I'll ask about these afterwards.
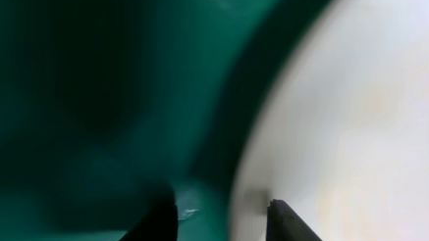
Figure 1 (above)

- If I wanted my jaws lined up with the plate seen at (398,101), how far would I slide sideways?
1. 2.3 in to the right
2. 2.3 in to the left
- 1.
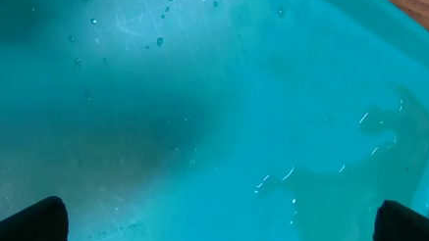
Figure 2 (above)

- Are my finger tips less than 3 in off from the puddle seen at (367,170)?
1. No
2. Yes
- 1.
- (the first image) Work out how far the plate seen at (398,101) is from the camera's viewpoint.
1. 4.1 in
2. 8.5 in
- 1.
